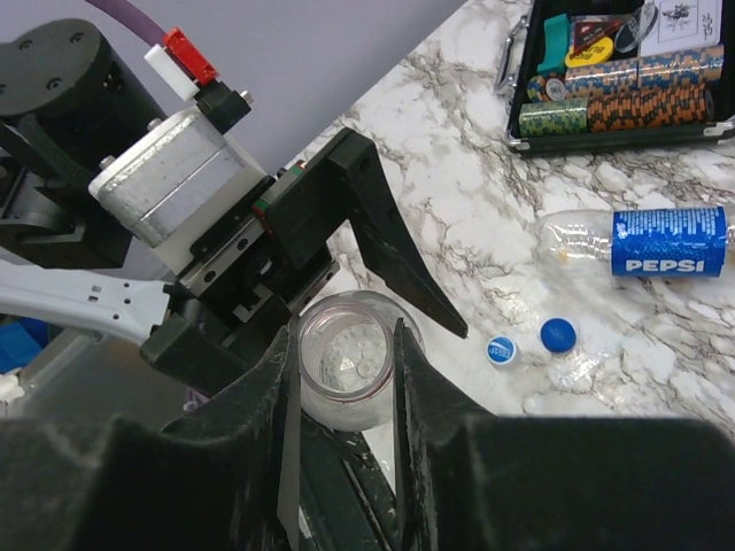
If the photo were read like a map with north at the top, which of the bottle at x=667, y=241 or the blue cap at x=557, y=332 would be further south? the blue cap
Cropping in from just one edge, from which edge, bottom or top, would the bottle at x=667, y=241 survive longer than the blue cap at x=557, y=332? bottom
Suppose a toy car drives from the blue cap at x=557, y=332 straight to the photo's right side. Does it have to cross the middle of the photo? no
Pushed sideways the long way to the frame's border, which border does the blue cap at x=557, y=332 hit, right or left? left
